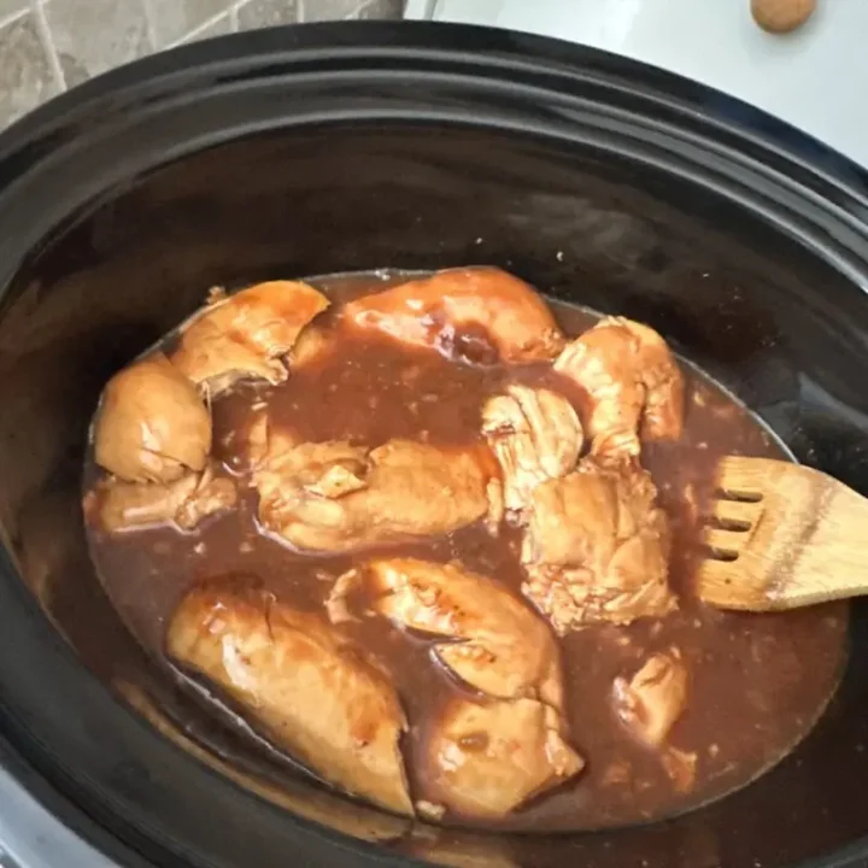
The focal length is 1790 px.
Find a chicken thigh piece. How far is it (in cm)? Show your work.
Location: (297, 685)
Opposite edges: (186, 596), (410, 803)
Size in pixels = √((410 - 186)² + (803 - 596)²) = 305 px
Real size ≈ 10.0 cm
Depth = focal length × real size / size in pixels = 1790 × 10.0 / 305 = 58.7 cm
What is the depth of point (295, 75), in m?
0.651
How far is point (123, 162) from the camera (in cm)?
61.6
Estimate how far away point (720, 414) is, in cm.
72.1
